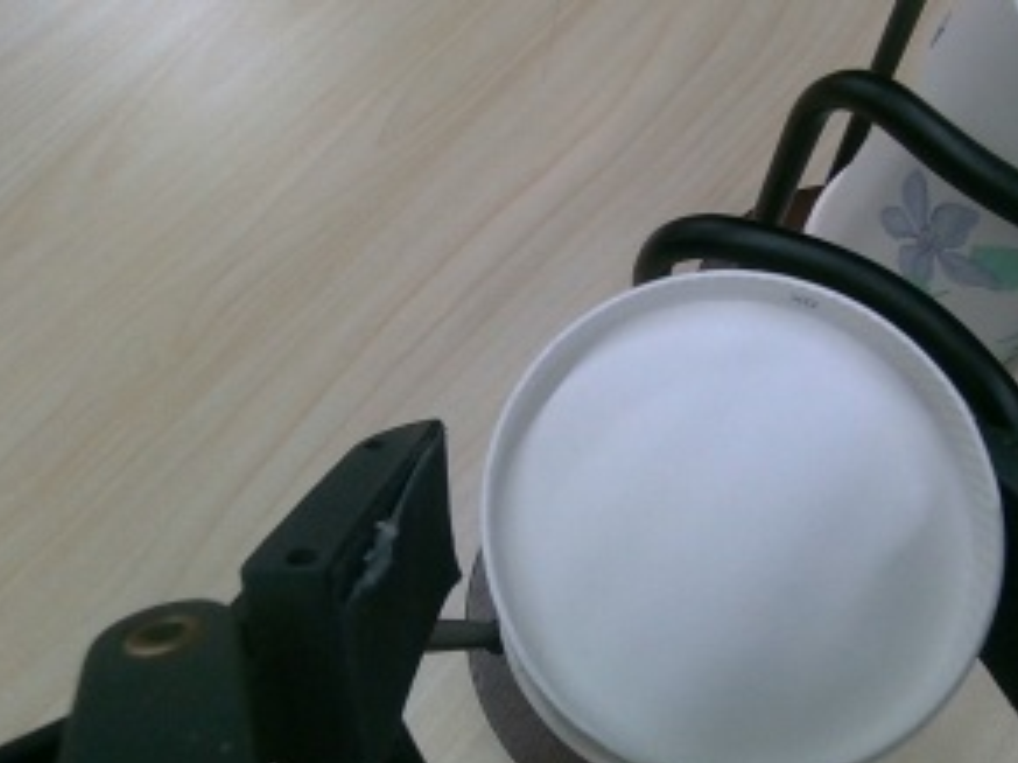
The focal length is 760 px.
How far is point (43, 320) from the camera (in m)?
0.241
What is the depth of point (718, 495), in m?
0.074
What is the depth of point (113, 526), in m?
0.220
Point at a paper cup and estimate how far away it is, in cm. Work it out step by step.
Location: (743, 509)
Edges: (491, 592), (986, 468)
Apparent size = √((986 - 491)² + (592 - 468)²) = 510 px
True size ≈ 5.1 cm
Depth = focal length · true size / apparent size = 760 · 5.1 / 510 = 7.6 cm
